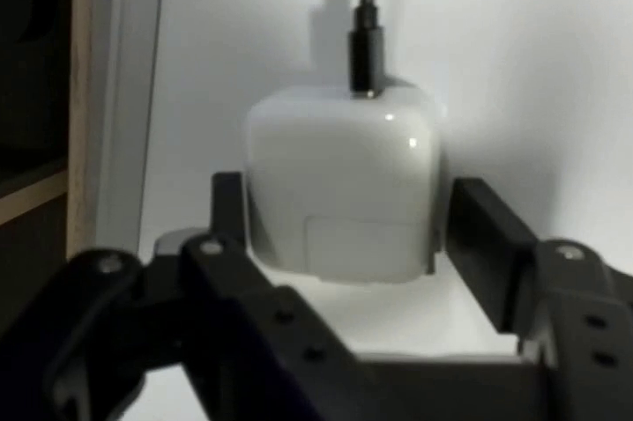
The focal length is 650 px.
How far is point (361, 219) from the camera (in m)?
0.159
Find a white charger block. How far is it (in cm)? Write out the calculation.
Pixel: (340, 150)
Opposite edges: (343, 90), (343, 281)
Size in the image = 281 - 90 = 191 px
True size ≈ 4.8 cm
Depth = focal length × true size / size in the image = 650 × 4.8 / 191 = 16.3 cm
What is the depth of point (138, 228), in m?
0.226
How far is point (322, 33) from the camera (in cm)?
18.1
